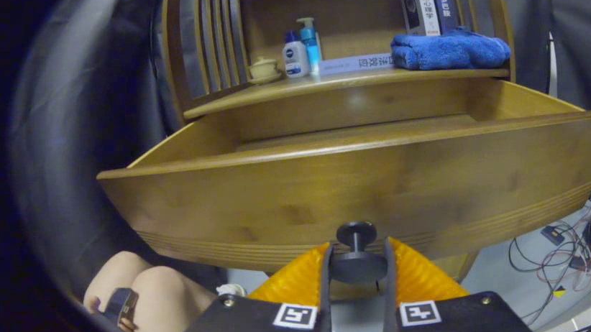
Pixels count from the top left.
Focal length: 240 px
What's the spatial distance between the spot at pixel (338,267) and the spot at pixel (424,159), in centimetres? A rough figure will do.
approx. 9 cm
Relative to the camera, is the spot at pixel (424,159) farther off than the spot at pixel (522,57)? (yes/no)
no
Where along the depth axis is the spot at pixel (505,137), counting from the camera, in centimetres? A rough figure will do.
approx. 10 cm
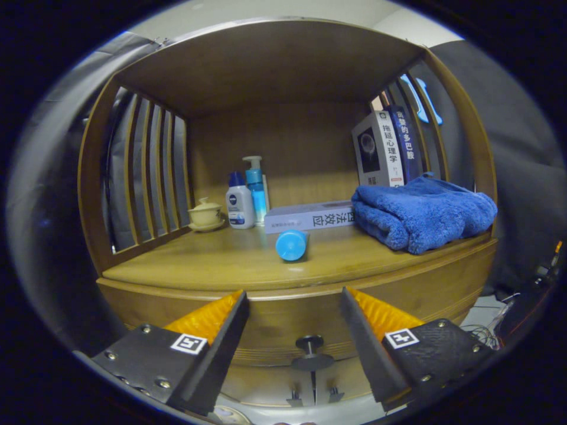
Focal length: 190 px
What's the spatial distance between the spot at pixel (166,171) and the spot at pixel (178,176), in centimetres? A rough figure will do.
approx. 7 cm
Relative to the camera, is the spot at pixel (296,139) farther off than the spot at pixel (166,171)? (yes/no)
yes
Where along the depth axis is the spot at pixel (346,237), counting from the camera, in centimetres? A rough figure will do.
approx. 25 cm
